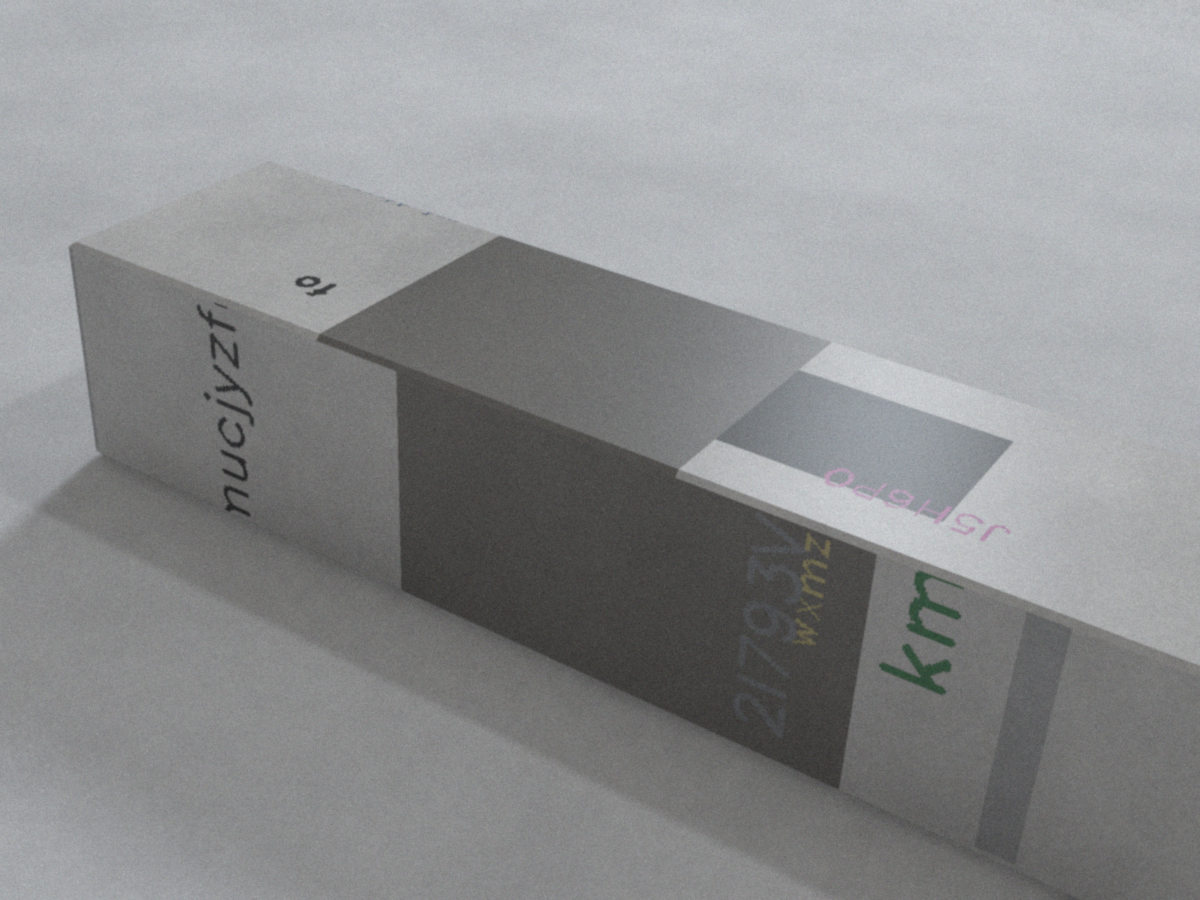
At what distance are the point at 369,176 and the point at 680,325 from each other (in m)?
0.159

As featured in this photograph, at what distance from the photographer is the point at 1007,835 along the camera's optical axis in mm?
196

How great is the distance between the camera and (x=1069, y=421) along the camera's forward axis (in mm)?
215

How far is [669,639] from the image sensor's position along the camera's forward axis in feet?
0.699

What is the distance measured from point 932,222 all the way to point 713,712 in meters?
0.183

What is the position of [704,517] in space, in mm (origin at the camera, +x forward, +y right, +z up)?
(201, 13, -8)

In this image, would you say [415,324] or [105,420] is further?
[105,420]

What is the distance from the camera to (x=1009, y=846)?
0.644 ft

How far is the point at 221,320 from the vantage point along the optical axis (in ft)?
0.775

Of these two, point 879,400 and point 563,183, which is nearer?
point 879,400

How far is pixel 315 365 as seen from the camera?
0.229 metres

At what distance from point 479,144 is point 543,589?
7.67 inches

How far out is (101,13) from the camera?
1.528 ft

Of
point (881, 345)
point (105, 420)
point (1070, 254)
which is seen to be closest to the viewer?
point (105, 420)

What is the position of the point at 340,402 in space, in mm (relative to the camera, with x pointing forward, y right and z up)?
(229, -36, 7)

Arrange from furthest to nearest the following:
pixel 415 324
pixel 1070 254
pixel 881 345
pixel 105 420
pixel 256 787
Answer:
pixel 1070 254
pixel 881 345
pixel 105 420
pixel 415 324
pixel 256 787

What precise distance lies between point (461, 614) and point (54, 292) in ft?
0.428

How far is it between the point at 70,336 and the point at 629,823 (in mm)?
157

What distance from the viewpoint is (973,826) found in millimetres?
198

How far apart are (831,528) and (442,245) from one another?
0.090 m

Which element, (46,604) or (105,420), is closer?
(46,604)

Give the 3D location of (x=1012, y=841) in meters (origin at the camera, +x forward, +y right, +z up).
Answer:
(0.196, 0.049, -0.046)

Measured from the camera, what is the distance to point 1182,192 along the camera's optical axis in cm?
38.7
